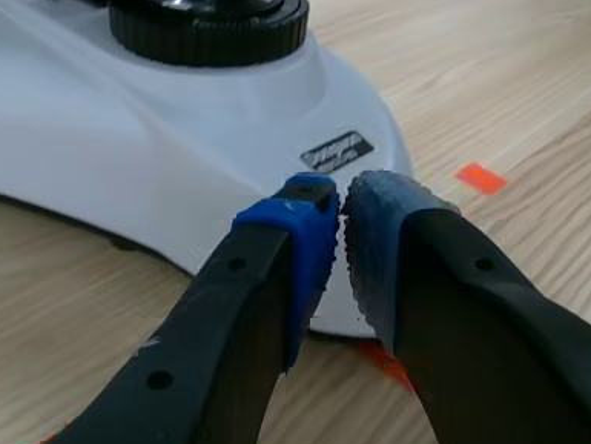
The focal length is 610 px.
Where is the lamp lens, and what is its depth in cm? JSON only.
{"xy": [206, 8], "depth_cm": 18.1}
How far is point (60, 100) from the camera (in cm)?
18.8
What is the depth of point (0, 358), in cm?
17.6
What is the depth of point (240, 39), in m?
0.175
